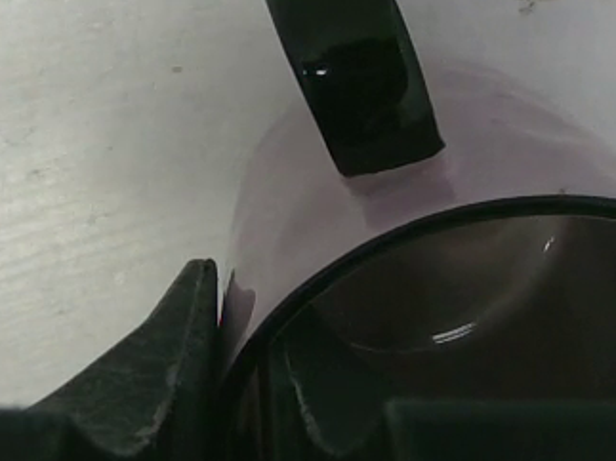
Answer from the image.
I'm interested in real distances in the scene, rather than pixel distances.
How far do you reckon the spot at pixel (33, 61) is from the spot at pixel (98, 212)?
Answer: ~41 mm
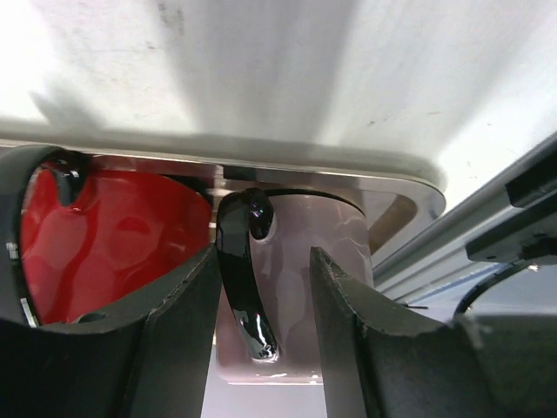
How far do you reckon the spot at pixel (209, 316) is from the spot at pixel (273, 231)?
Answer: ~54 mm
